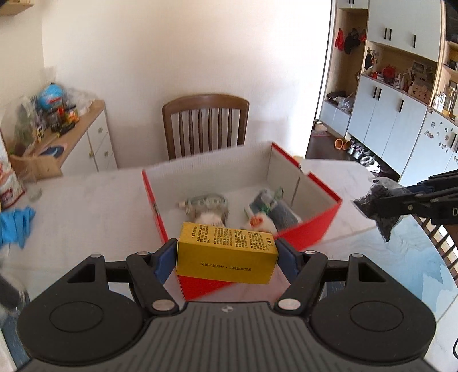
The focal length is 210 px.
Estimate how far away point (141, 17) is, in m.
0.72
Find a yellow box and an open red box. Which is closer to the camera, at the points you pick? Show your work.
Yellow box: pixel (226, 255), depth: about 12.3 cm
Open red box: pixel (309, 232), depth: about 31.2 cm
Compare the depths: 12.3 < 31.2
Answer: yellow box
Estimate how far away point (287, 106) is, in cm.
122.2
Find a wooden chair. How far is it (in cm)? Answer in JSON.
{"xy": [205, 101], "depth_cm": 103.1}
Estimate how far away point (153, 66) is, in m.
0.91
